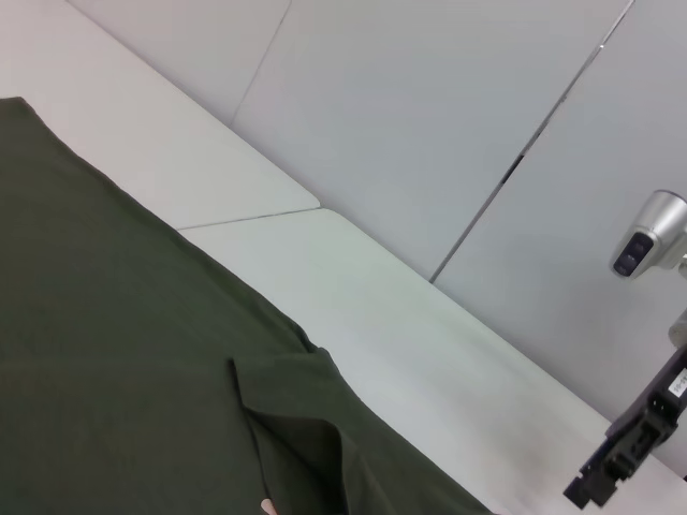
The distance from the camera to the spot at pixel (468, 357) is twenty-nine inches.
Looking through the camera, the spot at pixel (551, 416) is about twenty-eight inches away.
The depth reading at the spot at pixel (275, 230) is twenty-nine inches.
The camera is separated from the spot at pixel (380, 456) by nineteen inches.
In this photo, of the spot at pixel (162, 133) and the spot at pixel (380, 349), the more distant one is the spot at pixel (162, 133).
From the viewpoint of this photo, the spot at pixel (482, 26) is thirty-one inches away.
